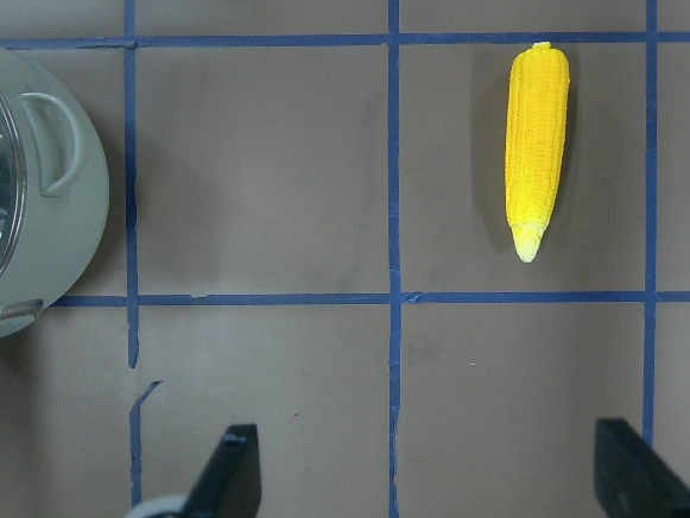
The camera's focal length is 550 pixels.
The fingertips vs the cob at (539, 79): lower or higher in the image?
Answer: lower
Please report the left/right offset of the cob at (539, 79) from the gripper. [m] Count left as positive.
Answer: -0.116
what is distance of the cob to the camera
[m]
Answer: 0.459
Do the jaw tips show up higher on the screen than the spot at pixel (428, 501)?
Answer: yes
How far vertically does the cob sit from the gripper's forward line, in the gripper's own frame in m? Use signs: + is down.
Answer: -0.156
